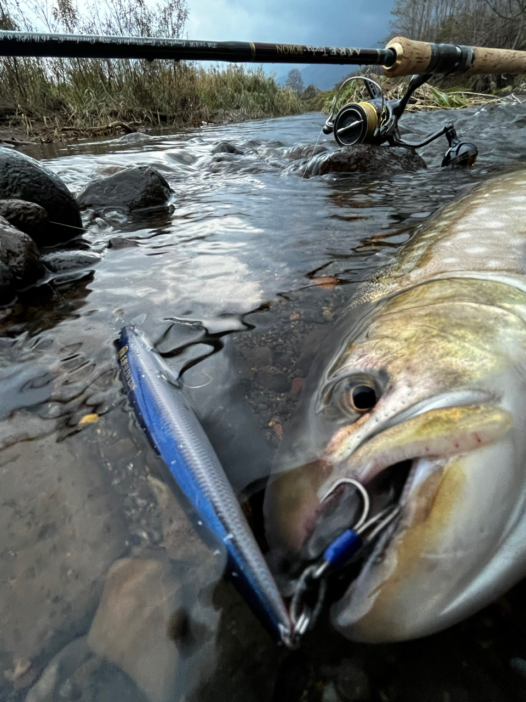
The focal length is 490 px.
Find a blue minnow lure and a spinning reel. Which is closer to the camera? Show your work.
Blue minnow lure: pixel (199, 476), depth ≈ 11.6 cm
Spinning reel: pixel (386, 123), depth ≈ 43.1 cm
Depths: 11.6 < 43.1
Closer: blue minnow lure
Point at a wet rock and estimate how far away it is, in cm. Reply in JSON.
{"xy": [367, 160], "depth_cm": 41.3}
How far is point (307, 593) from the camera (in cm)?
10.5
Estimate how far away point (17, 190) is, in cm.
27.9
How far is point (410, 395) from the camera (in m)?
0.114
